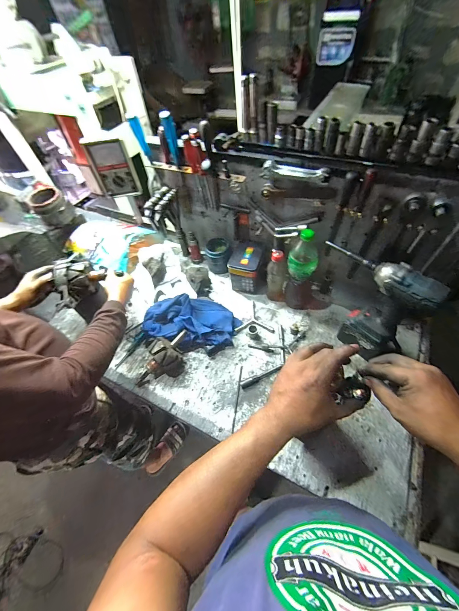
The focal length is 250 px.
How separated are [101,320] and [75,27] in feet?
4.725

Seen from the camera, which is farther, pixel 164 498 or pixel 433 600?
pixel 164 498

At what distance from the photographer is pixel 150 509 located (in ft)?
1.094

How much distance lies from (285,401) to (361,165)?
20.15 inches

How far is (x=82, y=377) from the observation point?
493 millimetres

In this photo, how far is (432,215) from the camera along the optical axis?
20.91 inches

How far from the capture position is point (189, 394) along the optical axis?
69.1 centimetres

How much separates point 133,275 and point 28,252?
400 mm

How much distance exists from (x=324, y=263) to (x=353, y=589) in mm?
709

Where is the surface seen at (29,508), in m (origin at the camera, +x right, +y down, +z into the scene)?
(-1.010, 1.026, 1.265)

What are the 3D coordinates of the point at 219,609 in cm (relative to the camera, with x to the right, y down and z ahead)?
(-0.9, 26.5, 21.8)

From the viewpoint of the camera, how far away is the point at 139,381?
716 millimetres

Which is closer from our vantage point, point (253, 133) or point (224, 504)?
point (224, 504)

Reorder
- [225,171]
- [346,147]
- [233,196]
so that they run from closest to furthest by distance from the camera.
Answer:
[346,147] < [225,171] < [233,196]

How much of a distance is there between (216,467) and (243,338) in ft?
1.463

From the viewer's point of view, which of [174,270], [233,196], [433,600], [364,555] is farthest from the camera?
[174,270]

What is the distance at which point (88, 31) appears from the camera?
1.138m

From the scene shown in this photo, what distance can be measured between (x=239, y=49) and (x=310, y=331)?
0.695m

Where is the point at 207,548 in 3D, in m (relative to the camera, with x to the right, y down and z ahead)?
(-0.028, 0.304, 0.313)

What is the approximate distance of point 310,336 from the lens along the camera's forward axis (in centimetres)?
75.4

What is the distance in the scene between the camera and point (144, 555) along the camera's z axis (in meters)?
0.281

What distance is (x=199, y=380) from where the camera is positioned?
0.714 meters

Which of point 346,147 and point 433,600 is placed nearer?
point 433,600
